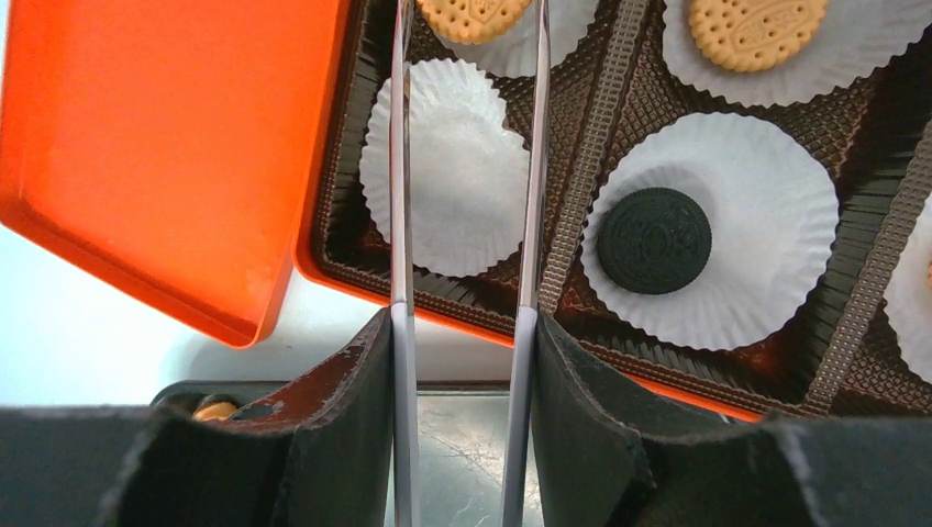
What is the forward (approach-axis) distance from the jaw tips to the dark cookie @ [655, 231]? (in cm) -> approximately 5.5 centimeters
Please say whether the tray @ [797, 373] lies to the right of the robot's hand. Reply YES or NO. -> YES
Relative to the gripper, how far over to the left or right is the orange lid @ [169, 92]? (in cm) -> left: 16.8 centimeters
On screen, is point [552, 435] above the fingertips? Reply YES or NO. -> NO
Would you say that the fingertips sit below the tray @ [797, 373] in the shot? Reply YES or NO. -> NO
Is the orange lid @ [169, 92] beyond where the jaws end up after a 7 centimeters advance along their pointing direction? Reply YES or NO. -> YES
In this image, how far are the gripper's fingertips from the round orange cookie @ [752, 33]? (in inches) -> approximately 6.0 inches
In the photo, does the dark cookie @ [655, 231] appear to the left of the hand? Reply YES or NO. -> NO
